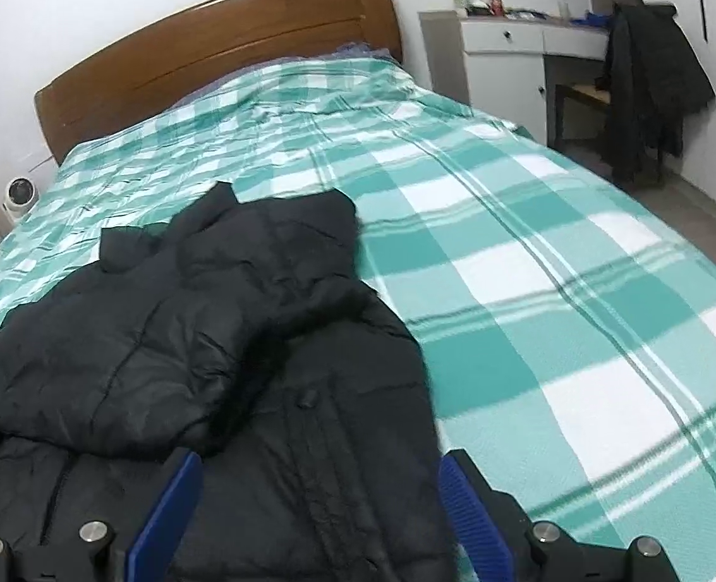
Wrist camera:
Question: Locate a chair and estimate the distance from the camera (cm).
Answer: (594, 94), 143.9 centimetres

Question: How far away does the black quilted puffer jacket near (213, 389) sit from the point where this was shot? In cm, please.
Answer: 20.1 centimetres

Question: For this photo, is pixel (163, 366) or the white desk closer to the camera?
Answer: pixel (163, 366)

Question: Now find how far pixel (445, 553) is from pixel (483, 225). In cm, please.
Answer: 34.7 centimetres

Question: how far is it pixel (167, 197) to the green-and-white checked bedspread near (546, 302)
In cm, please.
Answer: 75.0 centimetres

